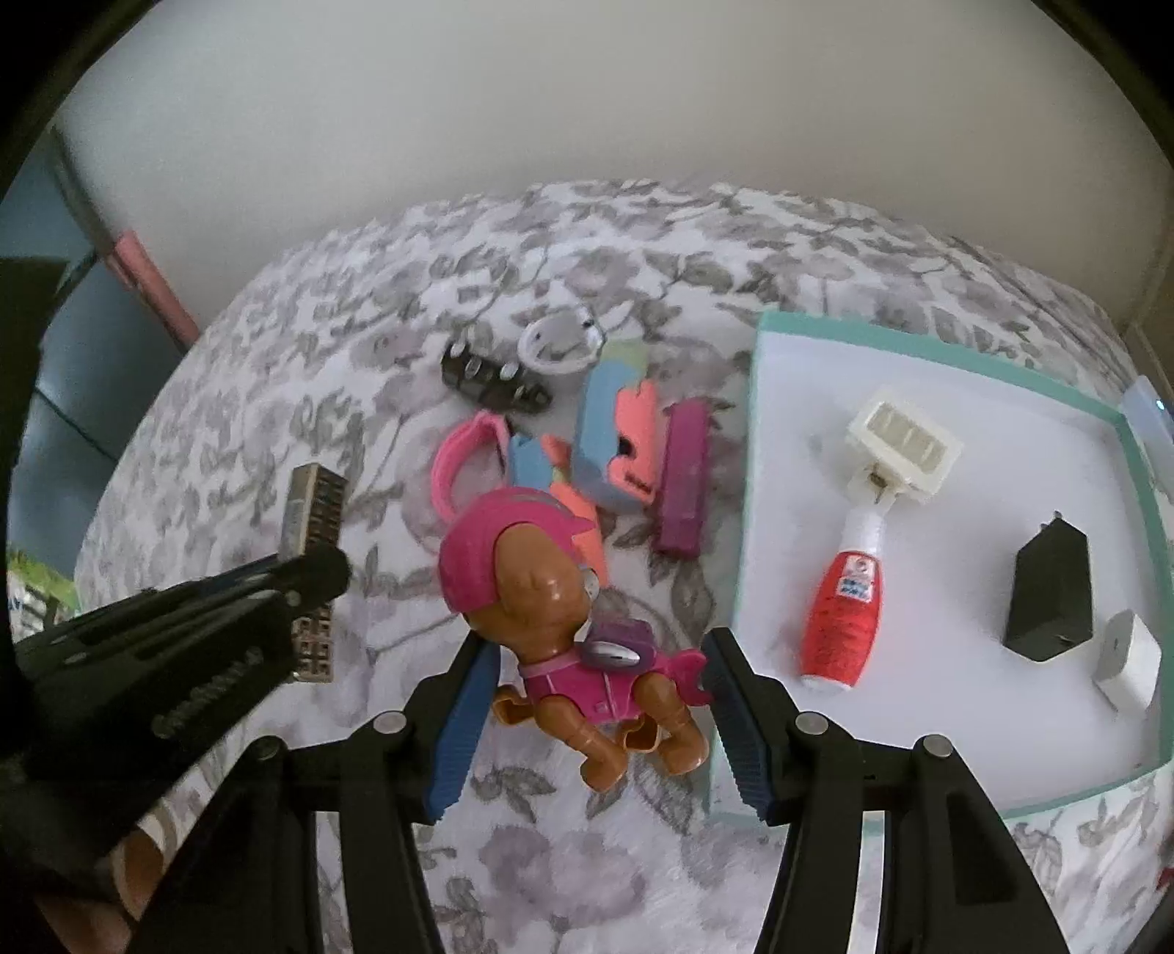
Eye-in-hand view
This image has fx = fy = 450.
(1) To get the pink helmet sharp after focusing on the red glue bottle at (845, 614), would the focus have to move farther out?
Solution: no
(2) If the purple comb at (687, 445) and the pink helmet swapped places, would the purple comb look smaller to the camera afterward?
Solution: no
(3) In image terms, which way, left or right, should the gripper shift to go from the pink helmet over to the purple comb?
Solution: right
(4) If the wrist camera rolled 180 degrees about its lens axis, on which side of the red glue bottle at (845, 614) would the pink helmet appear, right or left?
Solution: right
